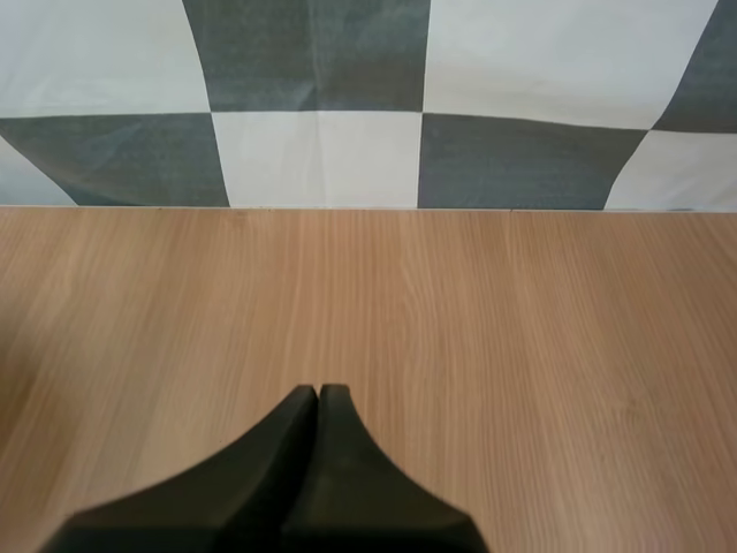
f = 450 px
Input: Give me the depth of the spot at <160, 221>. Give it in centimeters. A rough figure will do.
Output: 36
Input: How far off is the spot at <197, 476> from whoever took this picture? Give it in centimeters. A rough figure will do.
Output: 7
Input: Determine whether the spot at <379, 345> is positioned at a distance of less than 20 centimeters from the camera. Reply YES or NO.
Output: NO
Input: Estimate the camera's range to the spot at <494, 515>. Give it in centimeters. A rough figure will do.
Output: 25
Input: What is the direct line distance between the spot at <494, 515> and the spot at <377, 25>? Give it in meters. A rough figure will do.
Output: 0.29
